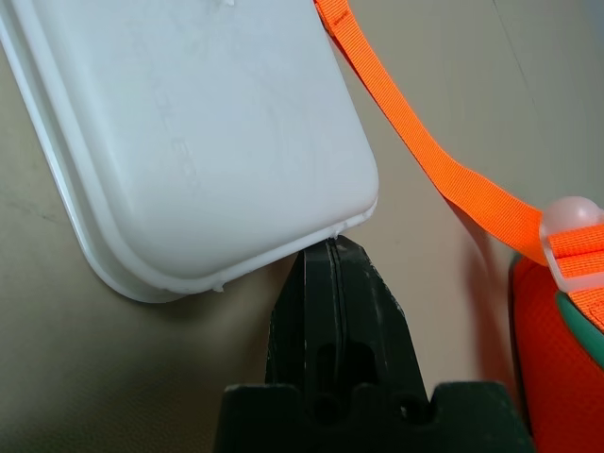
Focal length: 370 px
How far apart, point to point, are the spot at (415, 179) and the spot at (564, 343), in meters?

0.107 m

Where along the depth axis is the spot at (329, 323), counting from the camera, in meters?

0.081 m

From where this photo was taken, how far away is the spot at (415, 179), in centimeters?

19.2 cm

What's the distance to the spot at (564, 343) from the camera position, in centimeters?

17.8 cm

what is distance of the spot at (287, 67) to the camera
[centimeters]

10.5 cm

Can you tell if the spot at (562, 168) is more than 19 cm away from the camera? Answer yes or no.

yes

